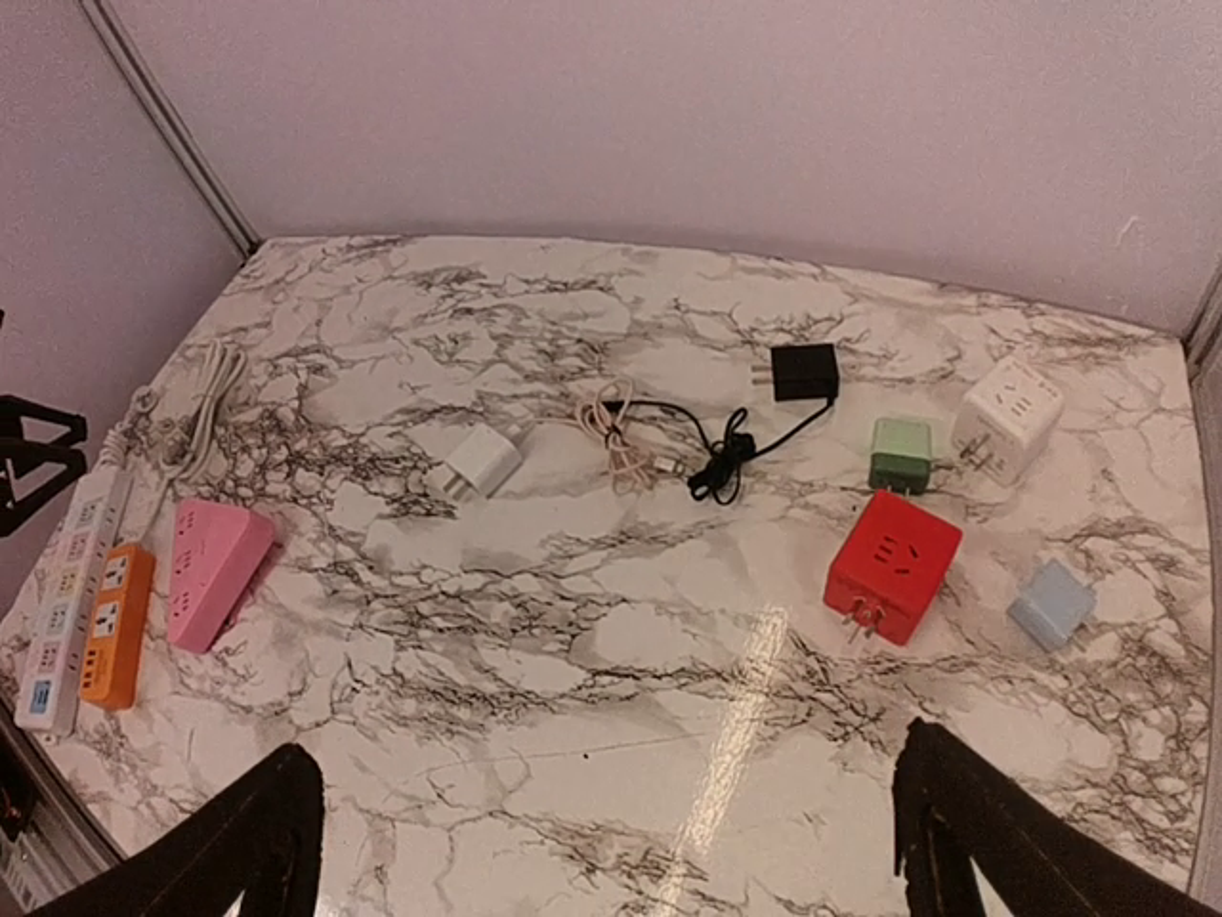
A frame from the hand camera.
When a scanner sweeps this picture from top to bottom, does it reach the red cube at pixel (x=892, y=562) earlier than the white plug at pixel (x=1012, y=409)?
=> No
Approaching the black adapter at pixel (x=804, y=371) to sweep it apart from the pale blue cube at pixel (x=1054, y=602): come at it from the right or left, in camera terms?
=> Right
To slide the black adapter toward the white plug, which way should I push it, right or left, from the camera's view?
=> Right
